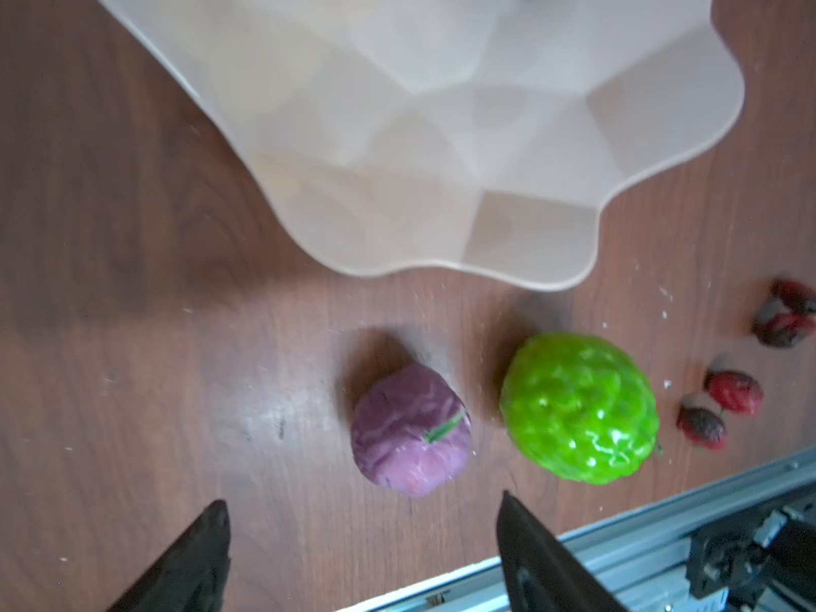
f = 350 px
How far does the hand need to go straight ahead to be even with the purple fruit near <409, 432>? 55 millimeters
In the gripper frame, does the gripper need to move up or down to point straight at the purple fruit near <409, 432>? Down
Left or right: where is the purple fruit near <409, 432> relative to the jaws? Right
